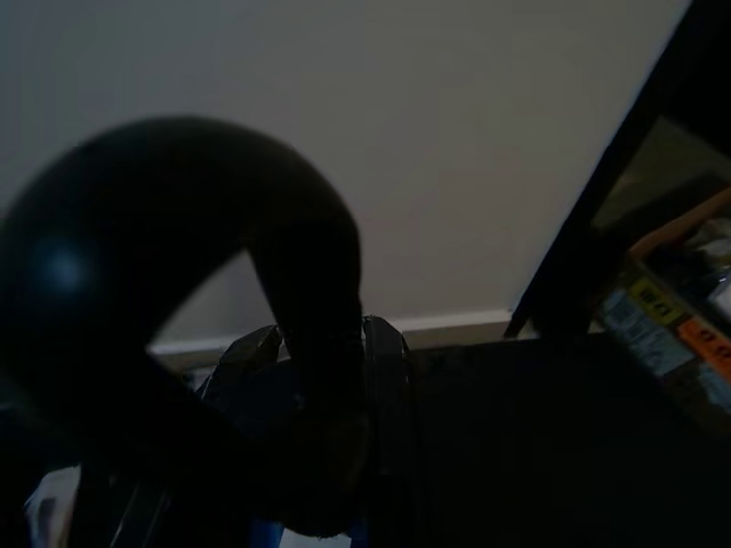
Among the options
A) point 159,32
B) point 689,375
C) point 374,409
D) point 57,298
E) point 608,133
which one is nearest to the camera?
point 57,298

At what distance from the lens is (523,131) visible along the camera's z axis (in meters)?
0.44

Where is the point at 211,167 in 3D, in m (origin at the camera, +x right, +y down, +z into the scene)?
(-0.015, -0.010, 0.045)

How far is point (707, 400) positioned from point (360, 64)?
67.0 cm

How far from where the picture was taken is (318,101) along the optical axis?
15.42 inches

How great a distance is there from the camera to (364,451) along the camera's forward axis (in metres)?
0.07

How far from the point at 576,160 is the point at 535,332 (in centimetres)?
38.1

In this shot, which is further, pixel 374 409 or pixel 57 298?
pixel 374 409

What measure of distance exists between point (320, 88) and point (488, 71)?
0.459ft

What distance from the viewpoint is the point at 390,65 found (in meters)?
0.37

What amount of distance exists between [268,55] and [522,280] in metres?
0.46

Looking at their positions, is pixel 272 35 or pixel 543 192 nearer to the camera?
pixel 272 35

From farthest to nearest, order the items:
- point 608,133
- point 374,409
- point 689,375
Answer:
point 689,375
point 608,133
point 374,409

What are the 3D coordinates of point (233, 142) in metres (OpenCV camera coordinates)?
(-0.014, -0.013, 0.049)

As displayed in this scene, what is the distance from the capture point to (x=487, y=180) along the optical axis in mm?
488

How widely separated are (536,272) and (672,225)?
278 mm

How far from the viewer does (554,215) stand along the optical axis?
545 millimetres

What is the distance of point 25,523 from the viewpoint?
1.952ft

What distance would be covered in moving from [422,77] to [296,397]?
0.36 meters

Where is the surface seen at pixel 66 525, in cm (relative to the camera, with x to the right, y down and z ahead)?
(-38.2, 33.1, 59.3)

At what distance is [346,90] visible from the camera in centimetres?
38.7

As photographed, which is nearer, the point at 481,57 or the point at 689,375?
the point at 481,57

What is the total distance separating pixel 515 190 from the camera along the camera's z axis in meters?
0.50
